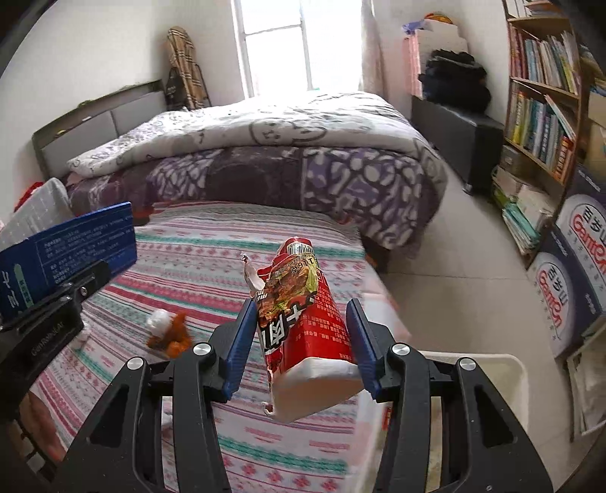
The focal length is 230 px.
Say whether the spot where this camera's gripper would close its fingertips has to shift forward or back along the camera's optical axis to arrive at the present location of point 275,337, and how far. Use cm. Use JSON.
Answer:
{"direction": "back", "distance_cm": 2.6}

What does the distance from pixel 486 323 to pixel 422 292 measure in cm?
23.6

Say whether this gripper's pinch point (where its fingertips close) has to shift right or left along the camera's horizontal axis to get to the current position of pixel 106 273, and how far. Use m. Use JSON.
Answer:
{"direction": "left", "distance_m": 0.137}

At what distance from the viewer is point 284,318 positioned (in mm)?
107

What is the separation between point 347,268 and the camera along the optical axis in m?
0.372

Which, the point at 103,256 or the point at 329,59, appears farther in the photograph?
the point at 329,59

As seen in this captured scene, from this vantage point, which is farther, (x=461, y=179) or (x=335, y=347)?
(x=461, y=179)

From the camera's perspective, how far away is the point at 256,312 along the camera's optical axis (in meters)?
0.116

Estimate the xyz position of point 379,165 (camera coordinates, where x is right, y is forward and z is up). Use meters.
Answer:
(0.170, 0.481, 0.185)

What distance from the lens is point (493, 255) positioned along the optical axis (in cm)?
68.7

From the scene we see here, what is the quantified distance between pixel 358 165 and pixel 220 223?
1.086 feet

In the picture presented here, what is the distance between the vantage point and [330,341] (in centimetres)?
9.6

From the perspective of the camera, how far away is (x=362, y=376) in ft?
0.254

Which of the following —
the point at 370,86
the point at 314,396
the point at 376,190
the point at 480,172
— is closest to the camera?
the point at 314,396

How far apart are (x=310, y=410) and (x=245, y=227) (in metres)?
0.413

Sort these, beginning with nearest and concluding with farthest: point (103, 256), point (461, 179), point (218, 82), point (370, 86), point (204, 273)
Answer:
point (103, 256) → point (204, 273) → point (461, 179) → point (370, 86) → point (218, 82)

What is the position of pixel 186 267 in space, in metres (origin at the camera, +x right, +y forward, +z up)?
(-0.220, 0.401, -0.036)

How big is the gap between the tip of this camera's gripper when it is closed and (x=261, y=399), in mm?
180

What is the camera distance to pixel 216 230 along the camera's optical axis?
472 millimetres

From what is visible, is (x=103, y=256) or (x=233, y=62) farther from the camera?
(x=233, y=62)

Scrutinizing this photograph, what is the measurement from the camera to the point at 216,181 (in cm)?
57.3

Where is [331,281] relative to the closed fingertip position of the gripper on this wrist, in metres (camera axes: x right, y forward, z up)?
(0.042, 0.226, -0.015)

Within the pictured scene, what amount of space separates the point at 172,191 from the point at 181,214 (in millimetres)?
135

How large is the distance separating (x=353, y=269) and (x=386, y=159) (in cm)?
28.4

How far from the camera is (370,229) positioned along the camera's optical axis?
0.506 meters

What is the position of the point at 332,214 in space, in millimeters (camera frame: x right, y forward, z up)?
(67, 534, 78)

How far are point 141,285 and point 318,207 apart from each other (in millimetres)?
427
